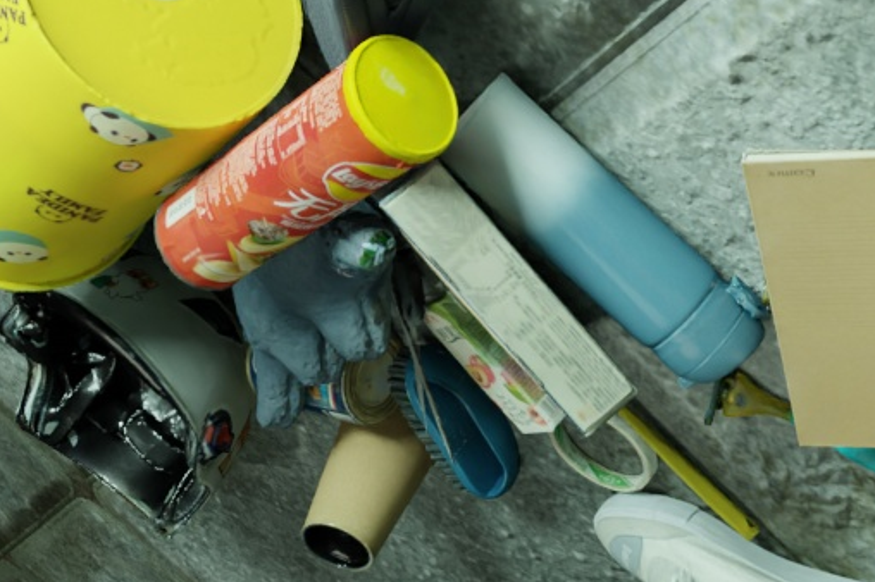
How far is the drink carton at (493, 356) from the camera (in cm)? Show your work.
Opposite edges: (425, 286), (554, 429)
Physical size across the line of sight: about 13.4 cm
Apparent size = sqrt((554 - 425)^2 + (429 - 286)^2) = 193 px
Focal length: about 1580 px
Distance = focal length * physical size / apparent size = 1580 * 13.4 / 193 = 109.7 cm
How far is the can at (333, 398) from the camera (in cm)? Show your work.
Opposite edges: (248, 382), (391, 389)
Physical size across the line of sight: about 11.2 cm
Apparent size = sqrt((391 - 248)^2 + (389 - 382)^2) = 143 px
Distance = focal length * physical size / apparent size = 1580 * 11.2 / 143 = 123.7 cm
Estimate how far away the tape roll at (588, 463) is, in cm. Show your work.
Opposite edges: (556, 452), (654, 453)
Physical size across the line of sight: about 7.1 cm
Apparent size = sqrt((654 - 556)^2 + (453 - 452)^2) = 98 px
Distance = focal length * physical size / apparent size = 1580 * 7.1 / 98 = 114.5 cm
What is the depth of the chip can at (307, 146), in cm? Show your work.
Opposite edges: (177, 278), (440, 66)
Physical size across the line of sight: about 19.4 cm
Apparent size = sqrt((440 - 177)^2 + (278 - 66)^2) = 338 px
Distance = focal length * physical size / apparent size = 1580 * 19.4 / 338 = 90.7 cm
